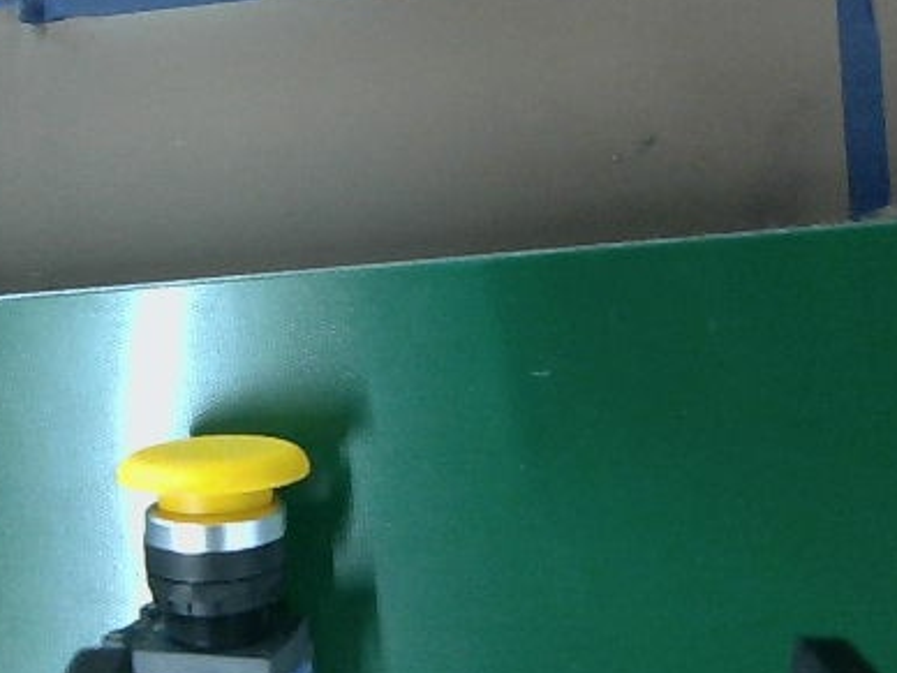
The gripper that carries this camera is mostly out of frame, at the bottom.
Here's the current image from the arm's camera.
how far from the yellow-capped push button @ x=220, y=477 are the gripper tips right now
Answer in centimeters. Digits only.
7.8
